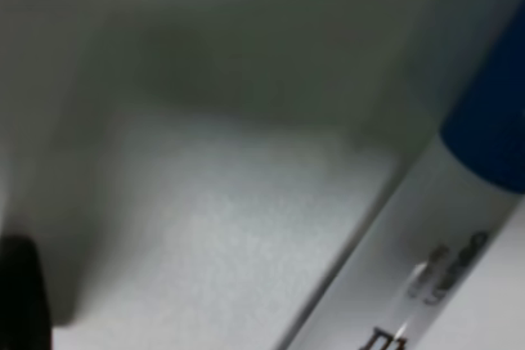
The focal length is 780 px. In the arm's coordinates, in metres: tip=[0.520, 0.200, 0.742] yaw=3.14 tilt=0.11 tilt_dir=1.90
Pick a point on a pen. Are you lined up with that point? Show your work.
Pen: at (479, 209)
Where the gripper would land: (352, 286)
Error right in the picture ≈ 0.016 m
Error up in the picture ≈ 0.023 m
Picture right, in the arm's axes = (cos(yaw), sin(yaw)) = (cos(3.14), sin(3.14)) = (-1.000, 0.002)
Picture up, in the arm's axes = (-sin(yaw), cos(yaw)) = (-0.002, -1.000)
Move = error right × picture right + error up × picture up = 0.016 × (-1.000, 0.002) + 0.023 × (-0.002, -1.000) = (-0.016, -0.023) m
New position = tip + move = (0.520, 0.200) + (-0.016, -0.023) = (0.504, 0.177) m
Distance to move = √((-0.016)² + (-0.023)²) = 0.028 m
Lined up (within 0.02 m)? 0.028 ≥ 0.02, so no
